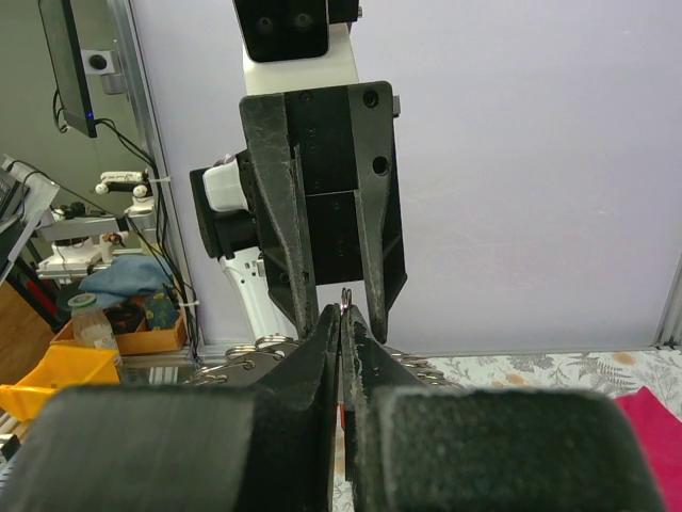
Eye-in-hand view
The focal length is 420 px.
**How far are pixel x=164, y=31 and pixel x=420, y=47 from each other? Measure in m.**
0.420 m.

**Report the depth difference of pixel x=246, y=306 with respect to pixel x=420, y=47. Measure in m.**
-0.121 m.

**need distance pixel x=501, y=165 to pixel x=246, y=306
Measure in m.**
0.520 m.

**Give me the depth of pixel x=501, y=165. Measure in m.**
0.762 m.

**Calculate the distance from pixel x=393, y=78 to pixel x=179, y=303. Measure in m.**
0.609 m.

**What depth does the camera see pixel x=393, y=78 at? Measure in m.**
0.705 m.

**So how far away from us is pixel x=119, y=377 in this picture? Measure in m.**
0.807 m.

